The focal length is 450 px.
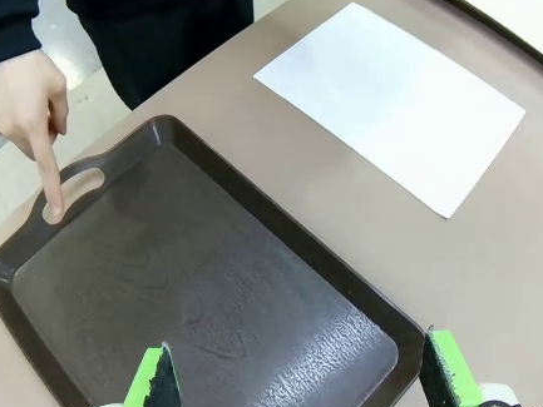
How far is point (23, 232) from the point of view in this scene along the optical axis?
1.471 feet

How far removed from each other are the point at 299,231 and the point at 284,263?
0.036 m

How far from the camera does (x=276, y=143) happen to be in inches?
20.29

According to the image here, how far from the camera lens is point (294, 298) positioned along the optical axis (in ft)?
1.405

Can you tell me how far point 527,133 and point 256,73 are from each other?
14.23 inches

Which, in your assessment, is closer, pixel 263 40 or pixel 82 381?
pixel 82 381

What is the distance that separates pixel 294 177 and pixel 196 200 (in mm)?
110

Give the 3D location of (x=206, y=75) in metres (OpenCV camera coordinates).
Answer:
(-0.084, -0.166, 0.565)

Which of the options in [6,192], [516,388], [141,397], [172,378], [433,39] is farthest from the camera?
[6,192]

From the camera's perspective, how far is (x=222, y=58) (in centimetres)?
57.8

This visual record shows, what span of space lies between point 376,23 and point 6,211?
4.899 feet

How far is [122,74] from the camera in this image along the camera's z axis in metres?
0.840

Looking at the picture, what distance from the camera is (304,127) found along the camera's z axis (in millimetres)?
524

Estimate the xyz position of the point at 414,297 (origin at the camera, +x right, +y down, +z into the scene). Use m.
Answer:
(0.143, 0.094, 0.431)

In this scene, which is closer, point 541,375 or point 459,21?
point 541,375

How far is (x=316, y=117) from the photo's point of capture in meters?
0.530

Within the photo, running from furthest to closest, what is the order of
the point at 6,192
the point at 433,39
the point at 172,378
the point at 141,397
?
1. the point at 6,192
2. the point at 433,39
3. the point at 172,378
4. the point at 141,397

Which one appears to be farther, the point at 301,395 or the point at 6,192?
the point at 6,192

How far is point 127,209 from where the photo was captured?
0.476 m

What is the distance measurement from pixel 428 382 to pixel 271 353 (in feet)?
0.977

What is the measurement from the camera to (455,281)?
43.6 centimetres

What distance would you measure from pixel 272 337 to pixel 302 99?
0.941ft

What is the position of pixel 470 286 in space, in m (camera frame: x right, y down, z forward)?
(0.207, 0.086, 0.433)
